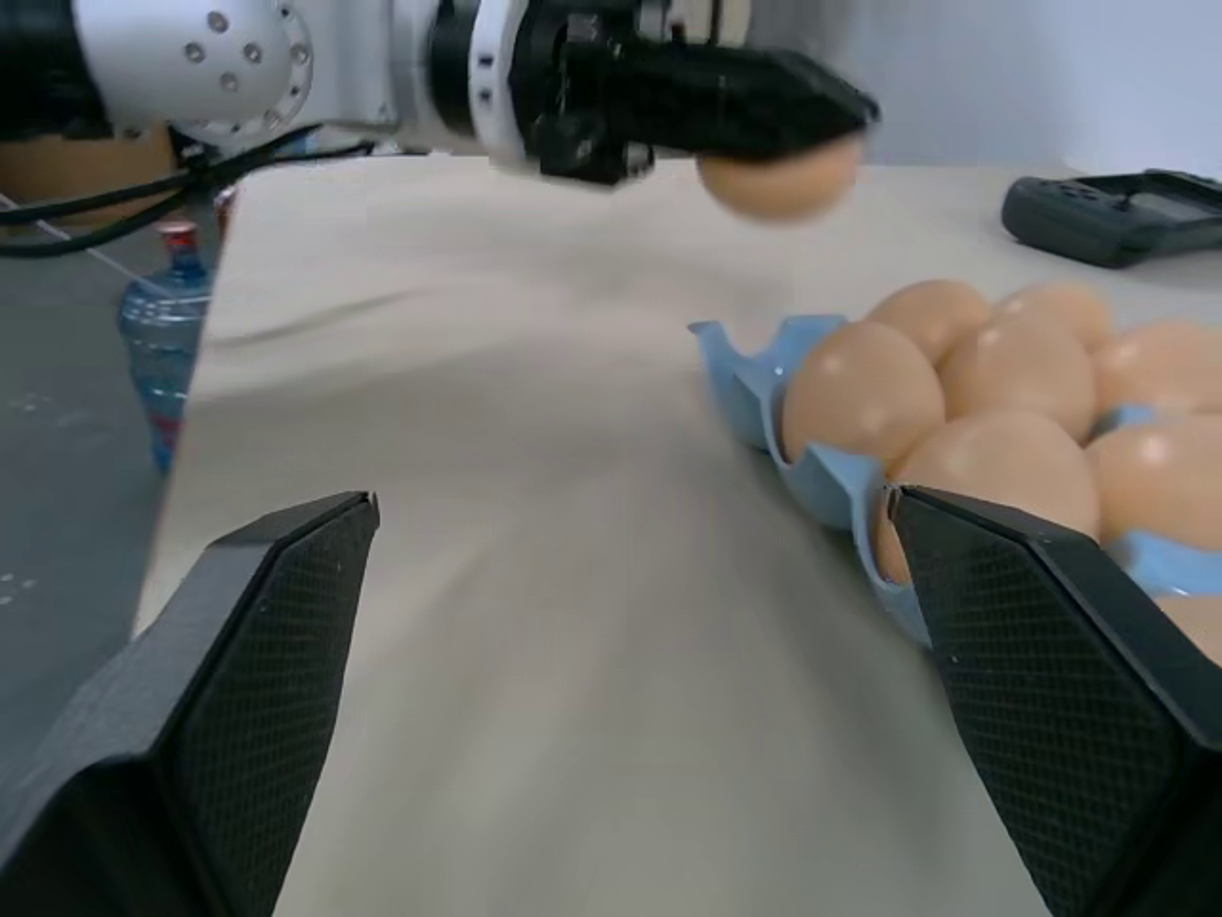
| the egg at 863,396 width (real) (mm) | 40 |
